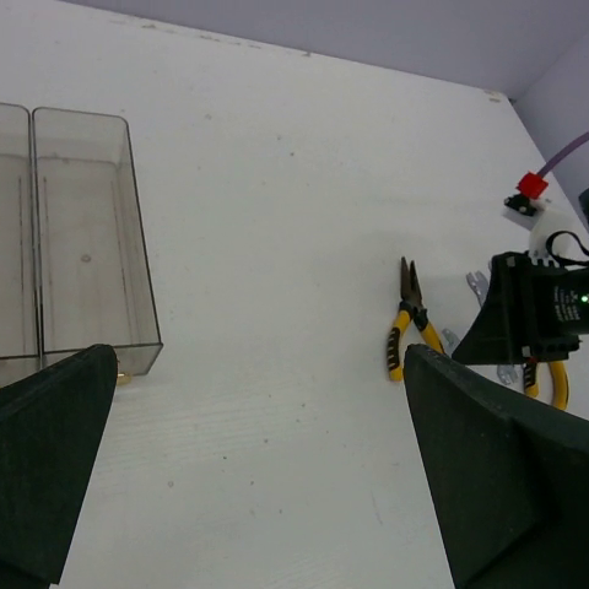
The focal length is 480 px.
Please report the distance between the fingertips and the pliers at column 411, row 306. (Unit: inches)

15.9

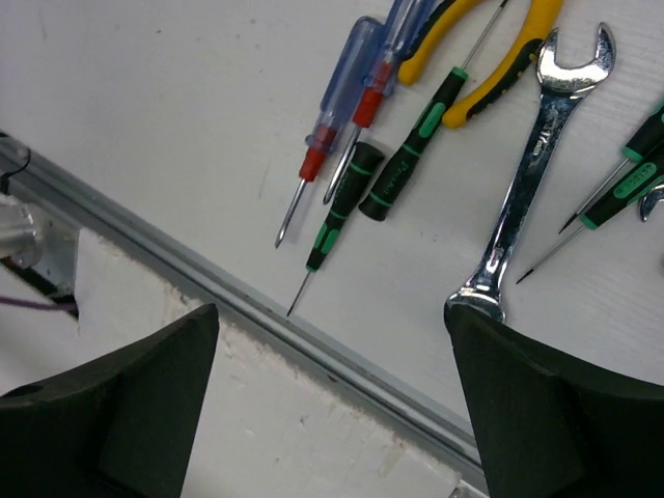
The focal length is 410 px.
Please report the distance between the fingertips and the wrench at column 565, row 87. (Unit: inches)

6.6

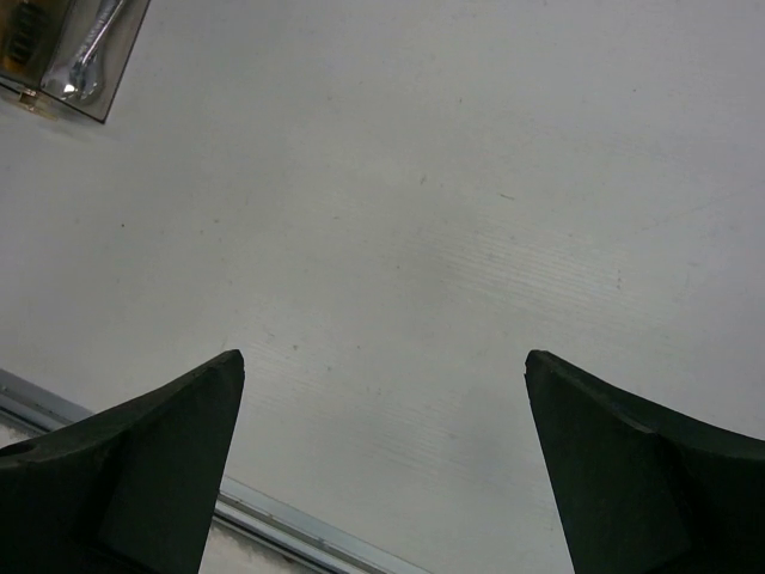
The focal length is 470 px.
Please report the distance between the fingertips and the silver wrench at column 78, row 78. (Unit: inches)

16.9

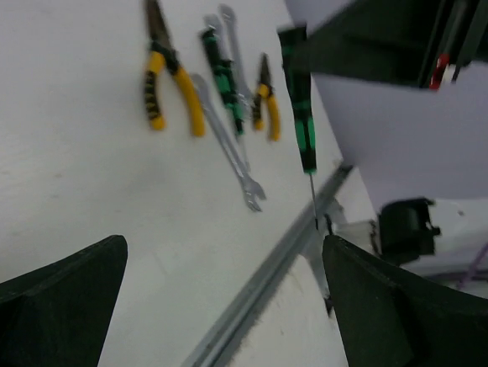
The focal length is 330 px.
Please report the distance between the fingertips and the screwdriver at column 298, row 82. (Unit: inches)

4.8

